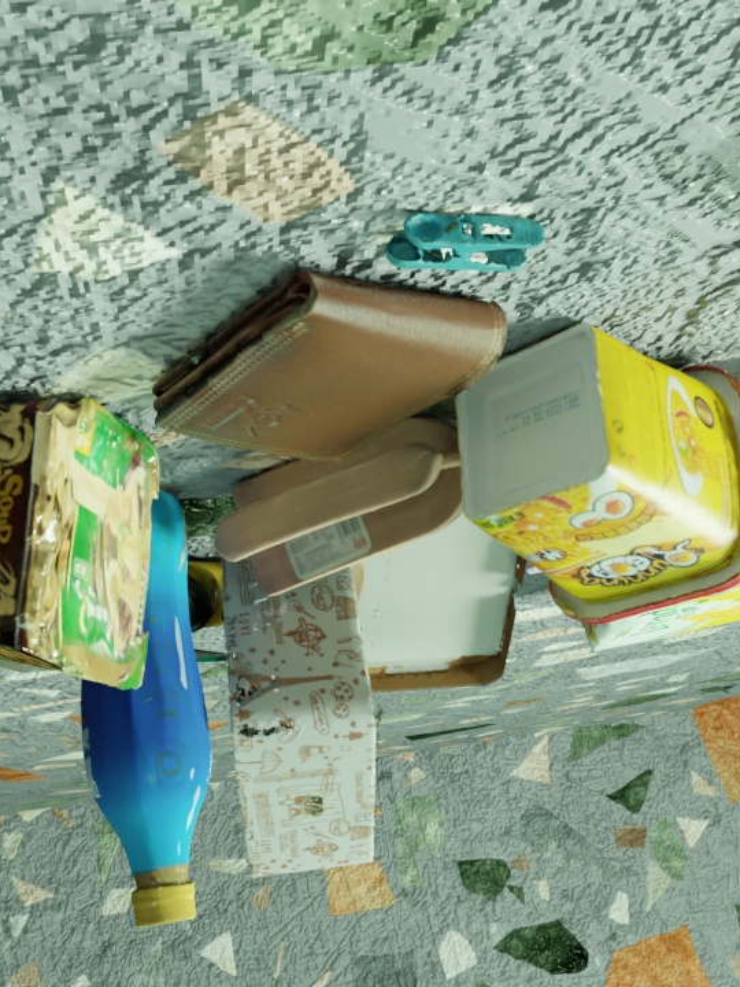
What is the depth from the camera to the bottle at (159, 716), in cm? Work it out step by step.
Edge pixels: (151, 539), (192, 904)
True size across the view ~ 18.8 cm
Size in pixels = sqrt((192 - 151)**2 + (904 - 539)**2) = 367 px
Focal length ~ 1260 px
Distance from the camera = focal length * true size / size in pixels = 1260 * 18.8 / 367 = 64.5 cm
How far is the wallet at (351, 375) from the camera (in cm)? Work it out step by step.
Edge pixels: (158, 424), (505, 317)
True size across the view ~ 14.7 cm
Size in pixels = sqrt((505 - 158)**2 + (424 - 317)**2) = 363 px
Distance from the camera = focal length * true size / size in pixels = 1260 * 14.7 / 363 = 51.0 cm
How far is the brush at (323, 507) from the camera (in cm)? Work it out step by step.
Edge pixels: (218, 553), (459, 458)
True size across the view ~ 13.1 cm
Size in pixels = sqrt((459 - 218)**2 + (553 - 458)**2) = 259 px
Distance from the camera = focal length * true size / size in pixels = 1260 * 13.1 / 259 = 63.7 cm
